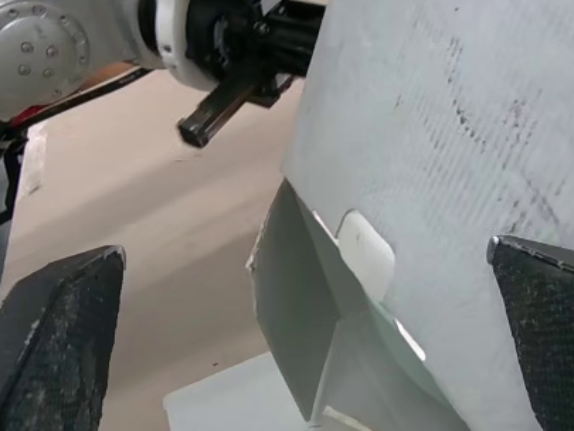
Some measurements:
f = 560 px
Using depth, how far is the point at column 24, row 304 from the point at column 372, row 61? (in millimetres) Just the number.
111
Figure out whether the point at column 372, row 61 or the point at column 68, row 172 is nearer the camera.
point at column 372, row 61
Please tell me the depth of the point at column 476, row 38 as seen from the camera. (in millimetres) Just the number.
115
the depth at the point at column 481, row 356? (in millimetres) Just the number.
106
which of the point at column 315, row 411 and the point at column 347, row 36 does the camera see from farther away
point at column 315, row 411
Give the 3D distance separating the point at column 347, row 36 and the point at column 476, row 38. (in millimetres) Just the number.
51
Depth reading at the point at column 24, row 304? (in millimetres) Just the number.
70
